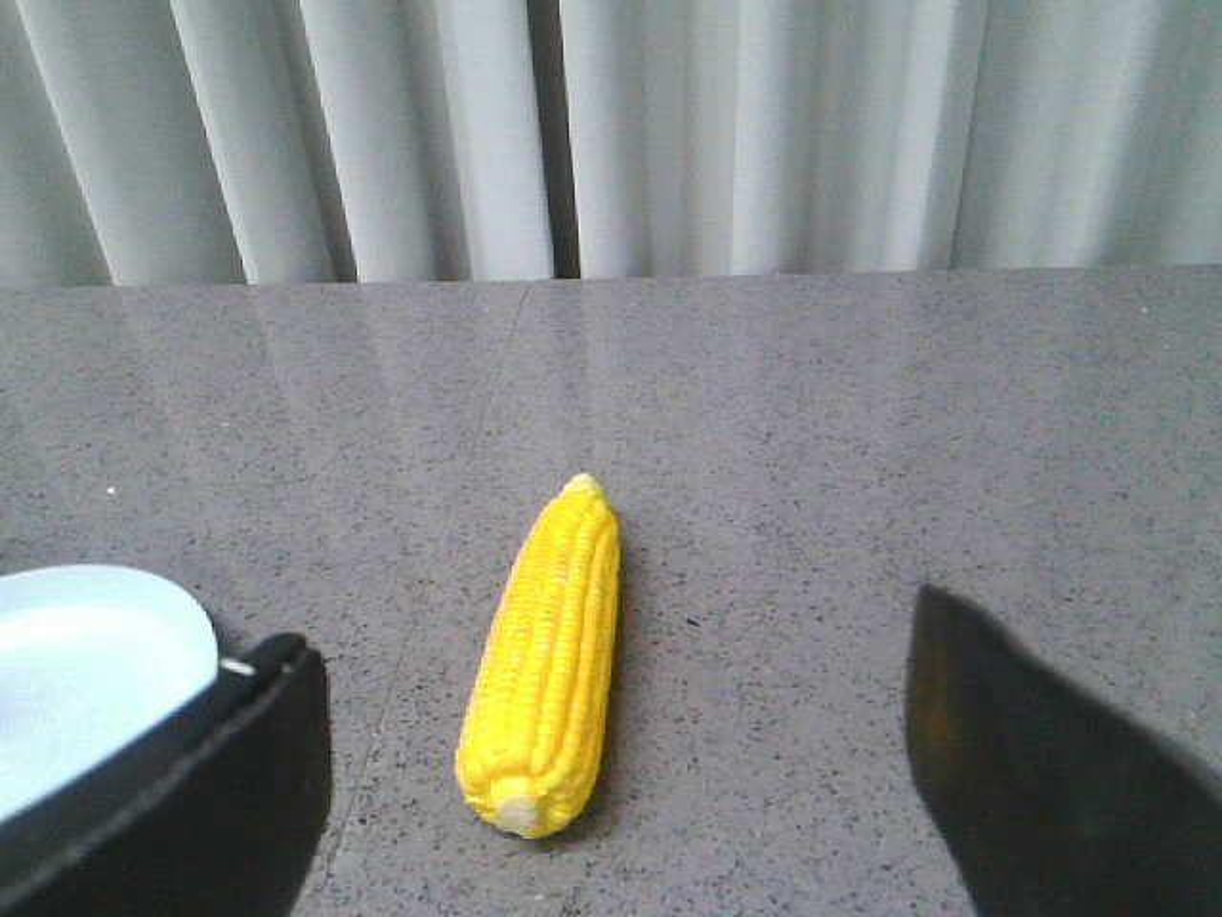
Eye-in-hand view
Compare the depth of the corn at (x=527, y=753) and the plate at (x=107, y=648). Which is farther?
plate
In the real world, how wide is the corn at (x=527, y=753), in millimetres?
46
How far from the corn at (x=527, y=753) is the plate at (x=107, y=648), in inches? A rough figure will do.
9
